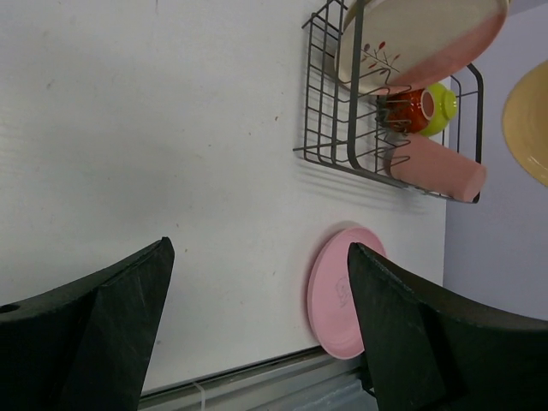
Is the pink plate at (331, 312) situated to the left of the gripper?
no
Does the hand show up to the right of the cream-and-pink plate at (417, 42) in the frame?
no
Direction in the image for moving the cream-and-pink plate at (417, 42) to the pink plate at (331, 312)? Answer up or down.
down
